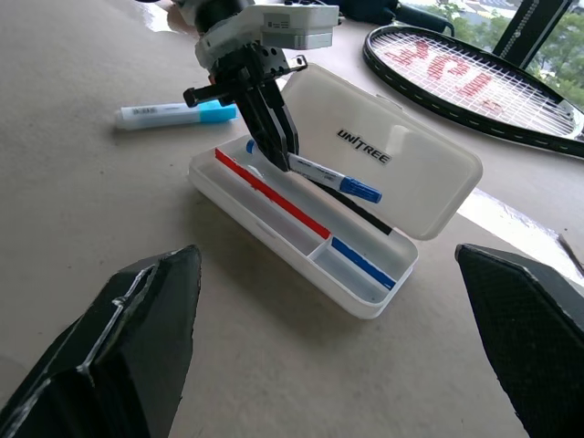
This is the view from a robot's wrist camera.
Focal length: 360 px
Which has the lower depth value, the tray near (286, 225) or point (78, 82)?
The tray near (286, 225).

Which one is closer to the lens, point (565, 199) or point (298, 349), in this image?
Point (298, 349).

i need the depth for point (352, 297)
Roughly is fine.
Approx. 24 centimetres.

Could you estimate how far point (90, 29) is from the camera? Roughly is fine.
Approx. 46 centimetres.

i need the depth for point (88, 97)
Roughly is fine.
Approx. 36 centimetres.

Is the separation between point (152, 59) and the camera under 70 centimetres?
Yes.

